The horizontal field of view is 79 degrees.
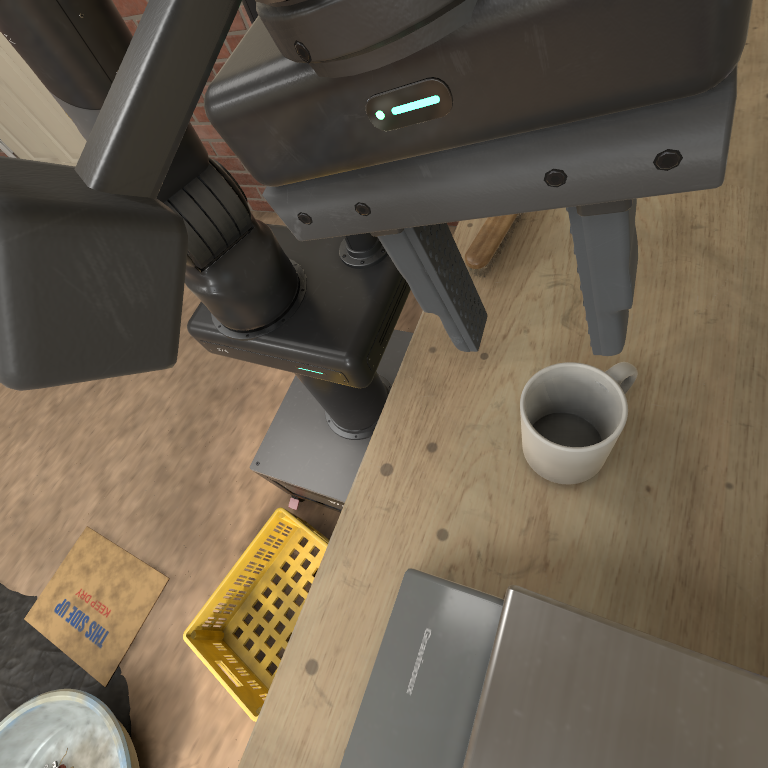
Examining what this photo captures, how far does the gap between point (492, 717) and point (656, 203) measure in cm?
57.0

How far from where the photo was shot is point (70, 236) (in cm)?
5.2

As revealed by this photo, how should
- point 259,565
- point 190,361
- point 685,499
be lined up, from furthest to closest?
point 190,361, point 259,565, point 685,499

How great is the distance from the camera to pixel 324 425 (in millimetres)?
1232

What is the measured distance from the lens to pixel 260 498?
1513 millimetres

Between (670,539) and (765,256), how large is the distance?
1.079 feet

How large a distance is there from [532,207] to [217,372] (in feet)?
6.05

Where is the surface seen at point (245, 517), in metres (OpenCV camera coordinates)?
(-0.445, 0.429, 1.493)

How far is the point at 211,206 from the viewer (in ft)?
1.90

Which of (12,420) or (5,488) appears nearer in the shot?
(5,488)

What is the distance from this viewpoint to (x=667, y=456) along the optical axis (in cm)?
42.4

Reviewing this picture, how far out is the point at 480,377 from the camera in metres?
0.51

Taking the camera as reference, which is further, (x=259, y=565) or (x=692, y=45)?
(x=259, y=565)

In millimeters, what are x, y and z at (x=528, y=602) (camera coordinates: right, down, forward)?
(95, 143, 304)

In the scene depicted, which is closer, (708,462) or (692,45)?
(692,45)

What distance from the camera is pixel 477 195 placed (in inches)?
4.36

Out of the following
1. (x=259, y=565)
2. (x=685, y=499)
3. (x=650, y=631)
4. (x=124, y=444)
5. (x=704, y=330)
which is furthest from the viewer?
(x=124, y=444)

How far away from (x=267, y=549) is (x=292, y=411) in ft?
1.34

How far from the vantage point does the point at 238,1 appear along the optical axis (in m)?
0.07

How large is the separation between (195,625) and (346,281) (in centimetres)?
101.4

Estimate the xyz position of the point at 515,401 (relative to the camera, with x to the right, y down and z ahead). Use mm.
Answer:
(138, 18, 486)

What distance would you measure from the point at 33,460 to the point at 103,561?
0.62 meters

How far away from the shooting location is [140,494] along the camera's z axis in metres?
1.64
